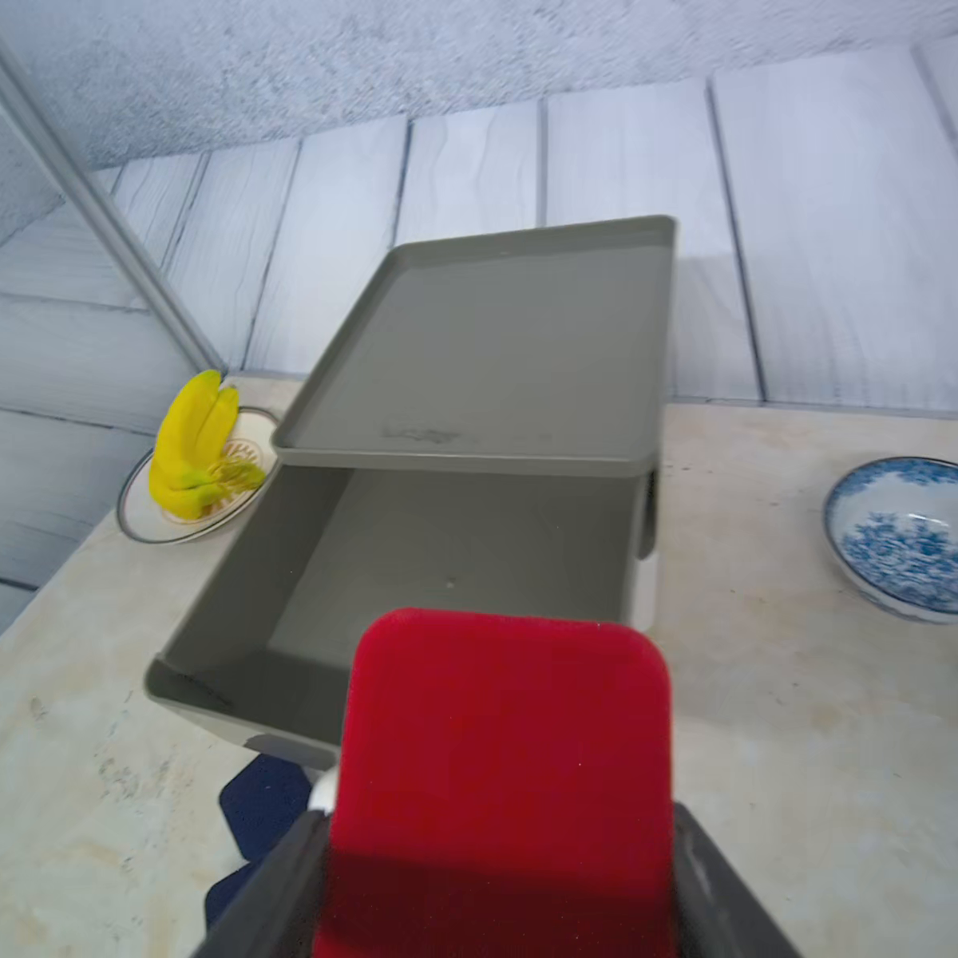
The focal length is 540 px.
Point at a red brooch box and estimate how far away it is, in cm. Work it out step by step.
Location: (505, 746)
Edge pixels: (340, 783), (671, 783)
Span in pixels = 671 - 340 = 331 px
Physical span: about 4.8 cm
Distance from the camera = focal length * physical span / span in pixels = 540 * 4.8 / 331 = 7.8 cm
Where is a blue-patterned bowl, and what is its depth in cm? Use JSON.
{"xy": [937, 539], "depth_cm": 37.8}
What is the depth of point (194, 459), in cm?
56.8
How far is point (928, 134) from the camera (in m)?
0.365
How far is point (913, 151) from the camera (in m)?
0.373
